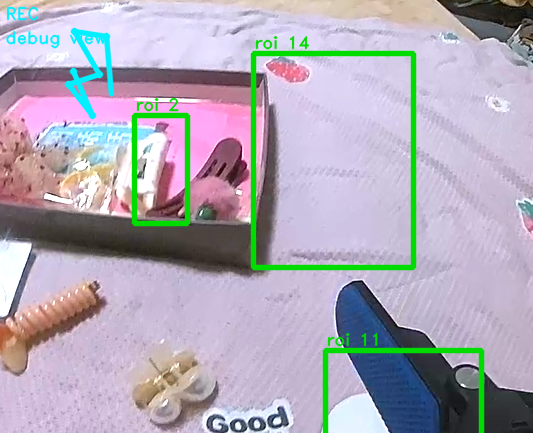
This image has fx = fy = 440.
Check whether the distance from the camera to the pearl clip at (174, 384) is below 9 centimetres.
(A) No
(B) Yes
(A)
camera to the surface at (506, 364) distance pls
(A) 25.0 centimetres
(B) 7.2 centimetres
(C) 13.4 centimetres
(A)
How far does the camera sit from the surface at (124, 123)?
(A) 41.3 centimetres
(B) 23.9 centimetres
(A)
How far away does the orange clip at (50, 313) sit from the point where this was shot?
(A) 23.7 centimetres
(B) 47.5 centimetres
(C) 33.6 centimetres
(A)
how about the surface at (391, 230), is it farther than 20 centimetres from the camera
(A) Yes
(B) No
(A)
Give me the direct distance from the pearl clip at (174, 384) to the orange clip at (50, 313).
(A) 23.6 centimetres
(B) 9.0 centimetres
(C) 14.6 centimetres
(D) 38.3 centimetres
(B)
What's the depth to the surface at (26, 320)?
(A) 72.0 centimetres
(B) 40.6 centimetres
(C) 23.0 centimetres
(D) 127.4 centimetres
(C)
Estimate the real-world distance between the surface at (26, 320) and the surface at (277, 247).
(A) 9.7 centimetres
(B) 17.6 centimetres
(B)
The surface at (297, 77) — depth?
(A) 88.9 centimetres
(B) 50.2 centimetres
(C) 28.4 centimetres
(B)
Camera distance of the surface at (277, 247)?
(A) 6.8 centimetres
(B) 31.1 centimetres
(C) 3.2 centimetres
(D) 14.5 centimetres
(B)
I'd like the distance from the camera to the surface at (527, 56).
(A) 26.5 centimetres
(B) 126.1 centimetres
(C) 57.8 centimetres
(B)
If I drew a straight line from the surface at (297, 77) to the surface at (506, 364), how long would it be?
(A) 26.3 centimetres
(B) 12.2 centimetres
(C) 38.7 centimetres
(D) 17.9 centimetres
(C)
